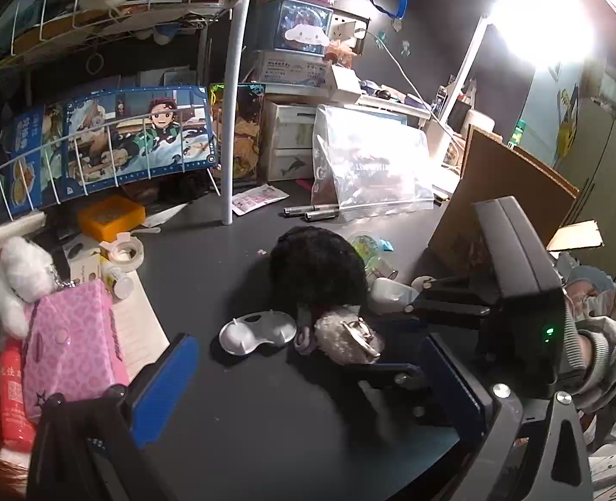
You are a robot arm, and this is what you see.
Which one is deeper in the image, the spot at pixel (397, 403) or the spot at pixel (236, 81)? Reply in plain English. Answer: Probably the spot at pixel (236, 81).
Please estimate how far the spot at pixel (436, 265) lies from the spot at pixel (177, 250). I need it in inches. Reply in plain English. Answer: I get 12.5 inches.
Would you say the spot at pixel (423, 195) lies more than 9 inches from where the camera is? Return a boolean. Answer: true
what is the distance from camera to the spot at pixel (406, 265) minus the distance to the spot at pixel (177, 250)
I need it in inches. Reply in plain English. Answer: Around 1.7 inches, I think.
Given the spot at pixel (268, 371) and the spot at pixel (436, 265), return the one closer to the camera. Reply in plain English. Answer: The nearer one is the spot at pixel (268, 371).
